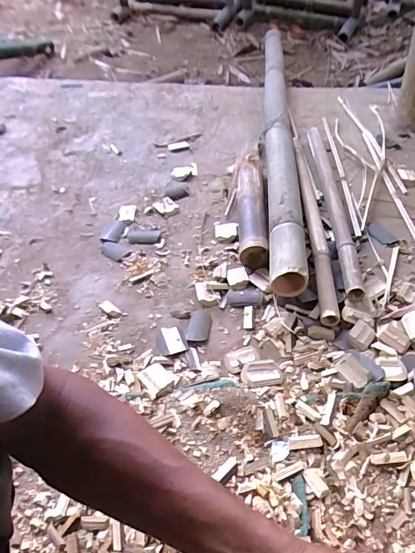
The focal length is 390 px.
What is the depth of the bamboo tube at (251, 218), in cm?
88.6
